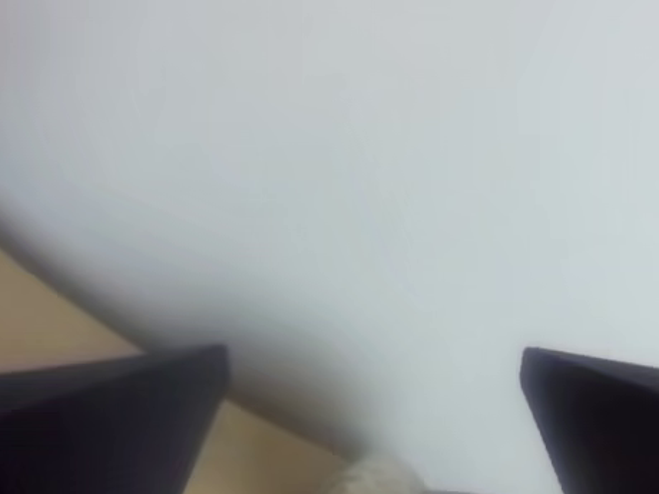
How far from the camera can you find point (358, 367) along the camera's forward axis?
0.56 metres

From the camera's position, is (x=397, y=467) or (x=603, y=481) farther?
(x=397, y=467)

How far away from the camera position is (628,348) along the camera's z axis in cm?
53.4

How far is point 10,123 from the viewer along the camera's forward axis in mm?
479

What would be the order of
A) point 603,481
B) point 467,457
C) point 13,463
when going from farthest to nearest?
point 467,457, point 603,481, point 13,463

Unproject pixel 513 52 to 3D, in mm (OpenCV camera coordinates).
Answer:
(173, -187, 421)

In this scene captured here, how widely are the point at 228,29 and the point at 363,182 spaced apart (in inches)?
7.97

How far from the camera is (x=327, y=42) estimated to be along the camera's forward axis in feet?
1.42

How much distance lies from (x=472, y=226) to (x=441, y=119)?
0.12m

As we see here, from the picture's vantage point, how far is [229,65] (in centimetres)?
44.7

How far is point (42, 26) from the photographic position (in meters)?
0.44

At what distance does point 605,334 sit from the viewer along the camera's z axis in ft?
1.73

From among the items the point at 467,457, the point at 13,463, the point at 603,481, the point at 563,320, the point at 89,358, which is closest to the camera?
the point at 13,463

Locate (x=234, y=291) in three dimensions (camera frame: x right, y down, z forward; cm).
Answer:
(-10.6, 4.9, 53.8)

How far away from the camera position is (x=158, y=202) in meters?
0.51

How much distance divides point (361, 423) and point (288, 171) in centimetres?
32.9

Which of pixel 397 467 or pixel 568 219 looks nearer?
pixel 397 467

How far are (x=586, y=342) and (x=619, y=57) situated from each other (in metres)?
0.34

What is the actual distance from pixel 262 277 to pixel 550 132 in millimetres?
337

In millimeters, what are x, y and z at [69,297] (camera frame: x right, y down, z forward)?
(-328, 64, 556)

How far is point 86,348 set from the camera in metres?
0.39

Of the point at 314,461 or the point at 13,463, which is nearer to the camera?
the point at 13,463

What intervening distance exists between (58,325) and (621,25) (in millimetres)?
608
